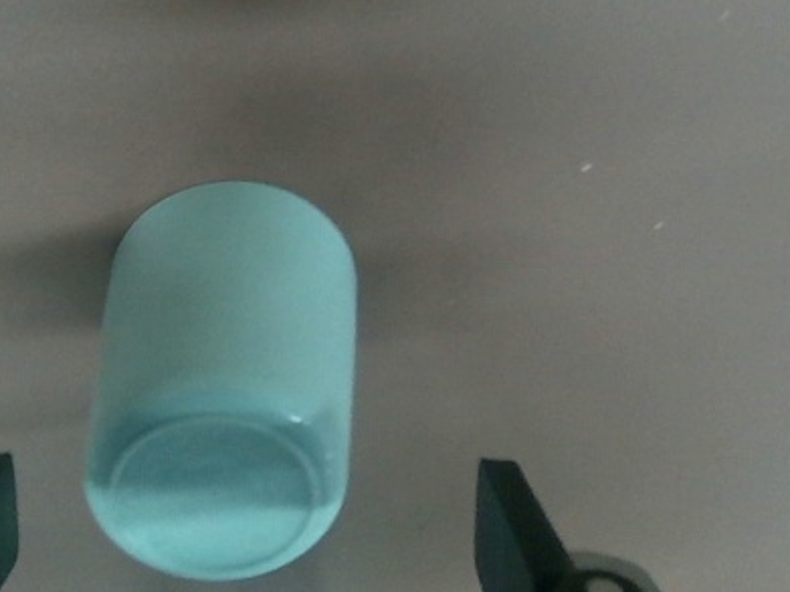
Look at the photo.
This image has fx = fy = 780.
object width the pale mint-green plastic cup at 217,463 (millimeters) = 57
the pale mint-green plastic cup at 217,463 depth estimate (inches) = 6.2
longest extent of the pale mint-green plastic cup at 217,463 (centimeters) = 10.1
